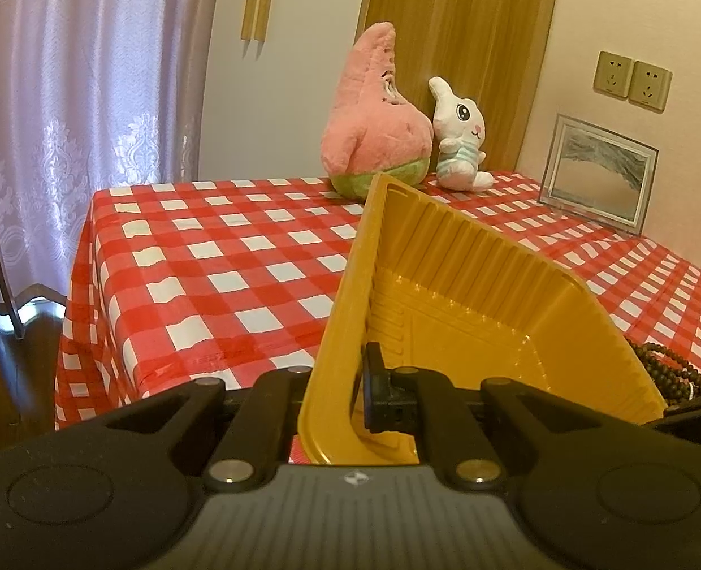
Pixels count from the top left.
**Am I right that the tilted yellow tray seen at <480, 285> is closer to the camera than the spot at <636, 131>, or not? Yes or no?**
Yes

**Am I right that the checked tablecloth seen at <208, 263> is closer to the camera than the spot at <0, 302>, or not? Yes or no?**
Yes

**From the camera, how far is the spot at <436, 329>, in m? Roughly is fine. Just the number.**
0.29

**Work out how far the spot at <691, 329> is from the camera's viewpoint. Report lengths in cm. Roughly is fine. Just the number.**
40

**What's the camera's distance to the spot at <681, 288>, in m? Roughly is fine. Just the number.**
0.50

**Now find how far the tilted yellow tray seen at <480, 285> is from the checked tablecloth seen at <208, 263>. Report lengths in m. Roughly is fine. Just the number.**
0.23

